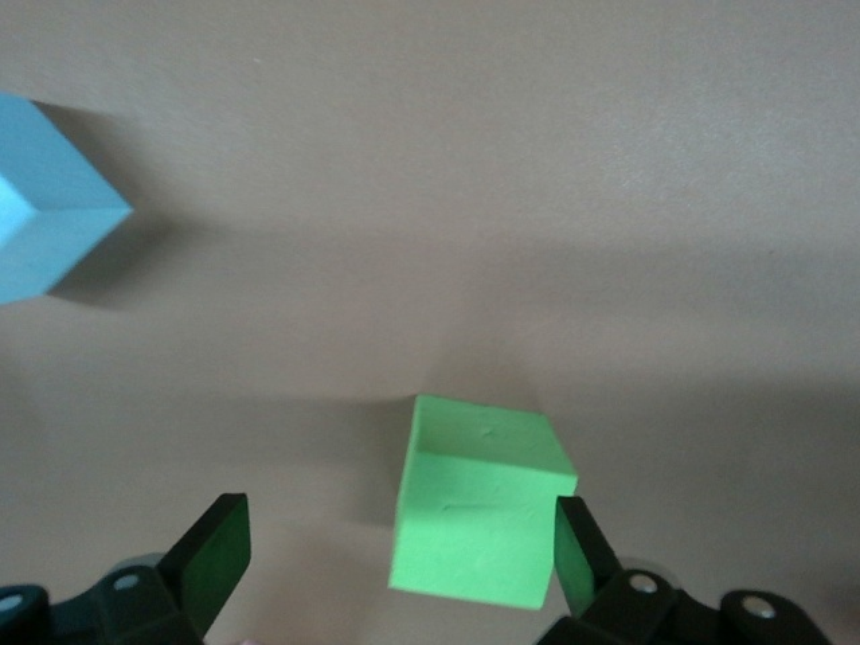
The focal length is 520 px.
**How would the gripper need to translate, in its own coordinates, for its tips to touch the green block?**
3.0 centimeters right, 0.9 centimeters up and 2.4 centimeters forward

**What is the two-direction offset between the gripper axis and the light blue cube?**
12.1 centimeters left and 10.3 centimeters up

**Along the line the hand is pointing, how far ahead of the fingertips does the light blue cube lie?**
~2.7 centimeters

